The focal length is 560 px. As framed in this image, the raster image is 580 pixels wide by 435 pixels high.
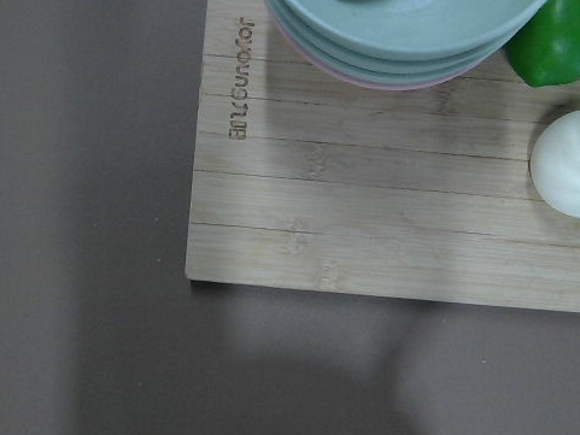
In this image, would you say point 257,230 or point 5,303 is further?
point 5,303

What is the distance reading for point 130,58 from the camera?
1.105 ft

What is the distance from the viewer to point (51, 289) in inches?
13.81

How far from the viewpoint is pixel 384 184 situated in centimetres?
32.0

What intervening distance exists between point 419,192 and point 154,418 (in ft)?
0.695

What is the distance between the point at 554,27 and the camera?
266 millimetres

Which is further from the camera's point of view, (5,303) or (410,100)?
(5,303)

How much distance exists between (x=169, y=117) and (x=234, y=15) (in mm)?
72

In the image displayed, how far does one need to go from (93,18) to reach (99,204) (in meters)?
0.113

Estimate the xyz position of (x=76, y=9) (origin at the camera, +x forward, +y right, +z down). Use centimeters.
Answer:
(33.7, -12.9, -12.6)

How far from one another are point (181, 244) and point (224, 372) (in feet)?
0.273

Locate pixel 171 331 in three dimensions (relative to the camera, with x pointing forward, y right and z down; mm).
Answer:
(348, -72, 70)

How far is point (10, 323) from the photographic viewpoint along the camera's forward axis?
354 mm

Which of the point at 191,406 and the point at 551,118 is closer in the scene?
the point at 551,118

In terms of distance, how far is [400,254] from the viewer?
32.3 centimetres

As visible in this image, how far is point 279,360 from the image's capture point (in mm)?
345

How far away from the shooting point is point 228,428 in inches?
13.80

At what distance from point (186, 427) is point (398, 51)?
0.262 meters

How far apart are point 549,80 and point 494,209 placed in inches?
3.06

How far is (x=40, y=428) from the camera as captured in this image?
358 millimetres

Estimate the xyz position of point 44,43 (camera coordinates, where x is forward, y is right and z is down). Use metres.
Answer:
(0.340, -0.149, -0.106)
